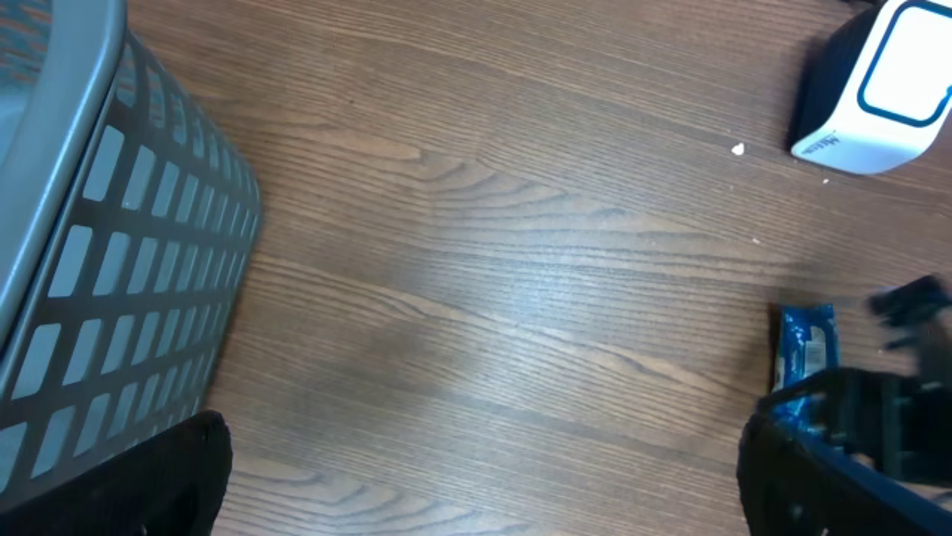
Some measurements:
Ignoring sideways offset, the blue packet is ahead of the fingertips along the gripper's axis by ten inches.
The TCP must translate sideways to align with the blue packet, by eleven inches right.
